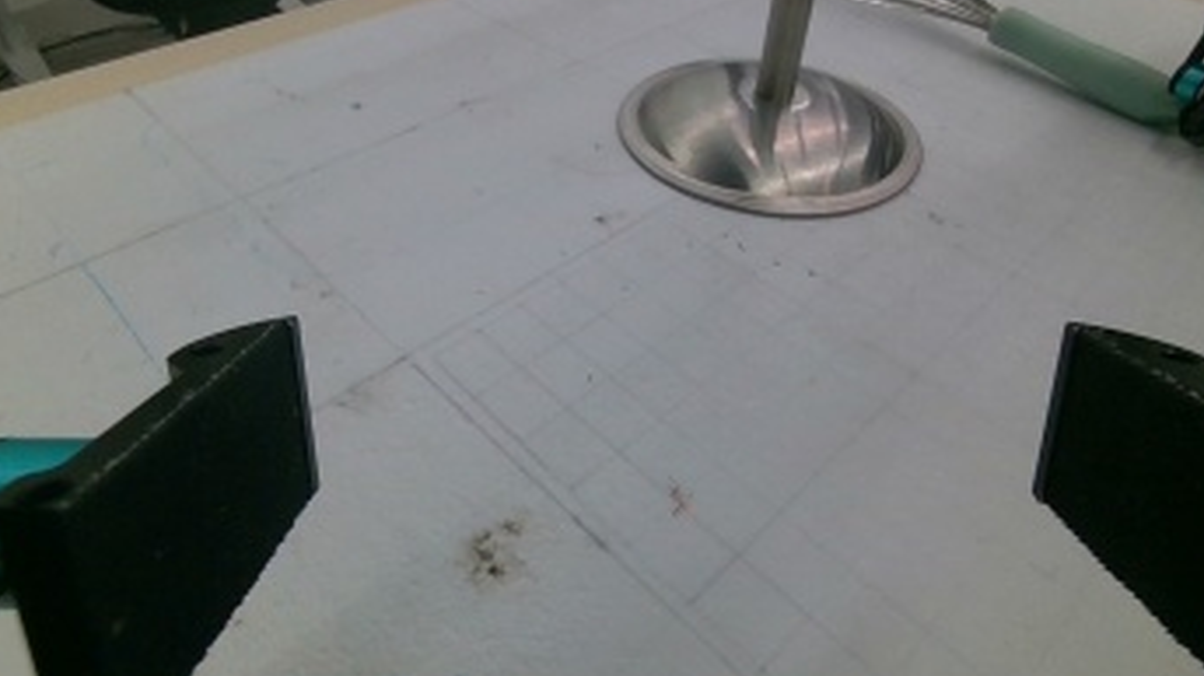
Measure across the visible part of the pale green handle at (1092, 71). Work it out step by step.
Actual size: about 10.3 cm
Edges: (990, 26), (1176, 108)
Apparent size = sqrt((1176 - 990)^2 + (108 - 26)^2) = 203 px
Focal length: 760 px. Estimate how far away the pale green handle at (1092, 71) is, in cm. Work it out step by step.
Depth = focal length * actual size / apparent size = 760 * 10.3 / 203 = 38.6 cm
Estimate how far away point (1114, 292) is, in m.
0.300
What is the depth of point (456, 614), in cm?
19.7
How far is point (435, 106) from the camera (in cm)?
38.7
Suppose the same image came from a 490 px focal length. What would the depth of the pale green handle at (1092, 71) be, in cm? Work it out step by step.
Depth = focal length * actual size / apparent size = 490 * 10.3 / 203 = 24.9 cm
